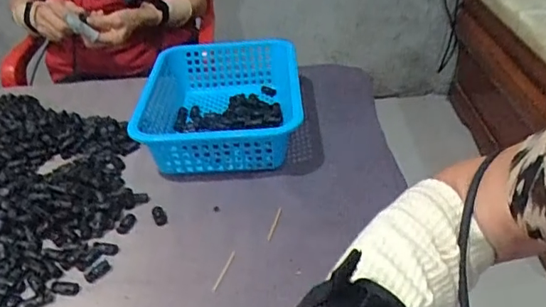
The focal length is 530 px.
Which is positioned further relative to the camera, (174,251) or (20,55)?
(20,55)

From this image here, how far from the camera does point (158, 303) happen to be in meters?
0.521

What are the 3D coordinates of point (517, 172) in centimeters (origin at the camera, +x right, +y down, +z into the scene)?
(12.7, 1.0, 27.4)

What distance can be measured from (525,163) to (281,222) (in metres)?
0.361

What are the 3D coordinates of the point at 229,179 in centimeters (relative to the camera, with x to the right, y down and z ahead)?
(-5.7, 3.4, 69.5)

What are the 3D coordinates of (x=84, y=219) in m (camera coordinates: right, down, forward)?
(-0.223, 0.078, 0.620)

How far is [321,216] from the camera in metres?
0.626

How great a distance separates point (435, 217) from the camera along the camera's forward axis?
297 millimetres

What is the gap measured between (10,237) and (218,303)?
268 millimetres

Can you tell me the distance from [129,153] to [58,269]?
8.66 inches

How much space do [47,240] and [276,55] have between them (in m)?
0.453

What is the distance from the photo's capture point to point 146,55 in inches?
41.86

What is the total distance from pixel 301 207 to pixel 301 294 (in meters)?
0.127

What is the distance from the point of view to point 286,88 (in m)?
0.806

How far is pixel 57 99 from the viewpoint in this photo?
3.525 ft

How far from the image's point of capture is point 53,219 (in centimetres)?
61.4

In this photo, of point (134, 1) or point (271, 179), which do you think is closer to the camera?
point (271, 179)

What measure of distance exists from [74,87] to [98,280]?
22.41 inches

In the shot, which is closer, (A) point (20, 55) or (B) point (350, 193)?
(B) point (350, 193)

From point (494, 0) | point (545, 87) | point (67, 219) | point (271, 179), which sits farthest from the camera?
point (545, 87)

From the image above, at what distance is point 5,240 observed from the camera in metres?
0.598

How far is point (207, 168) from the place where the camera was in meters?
0.691

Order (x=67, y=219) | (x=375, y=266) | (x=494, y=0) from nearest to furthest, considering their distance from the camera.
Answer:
(x=375, y=266)
(x=67, y=219)
(x=494, y=0)
